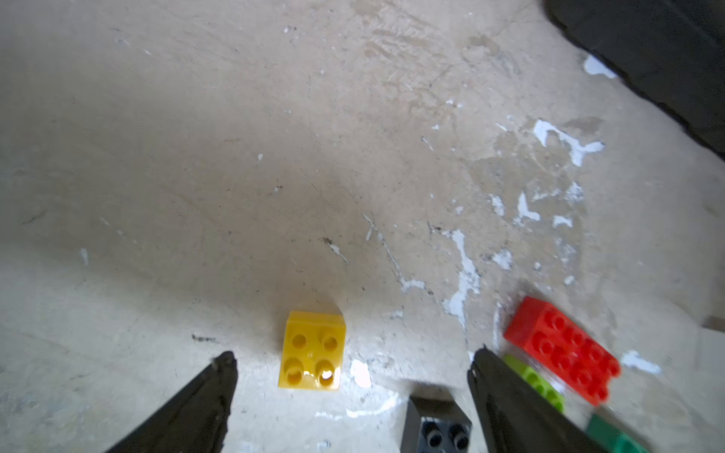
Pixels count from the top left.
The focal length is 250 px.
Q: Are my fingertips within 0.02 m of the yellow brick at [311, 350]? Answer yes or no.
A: no
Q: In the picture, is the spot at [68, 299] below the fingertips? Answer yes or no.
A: No.
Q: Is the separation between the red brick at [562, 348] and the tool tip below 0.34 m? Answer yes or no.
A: yes
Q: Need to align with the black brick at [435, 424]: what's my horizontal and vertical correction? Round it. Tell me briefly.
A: That's 0.04 m right and 0.07 m down.
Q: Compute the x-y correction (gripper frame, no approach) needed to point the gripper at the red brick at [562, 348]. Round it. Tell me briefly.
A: The gripper should go 0.13 m right and 0.05 m down.
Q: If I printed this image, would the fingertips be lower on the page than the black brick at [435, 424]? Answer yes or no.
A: No.
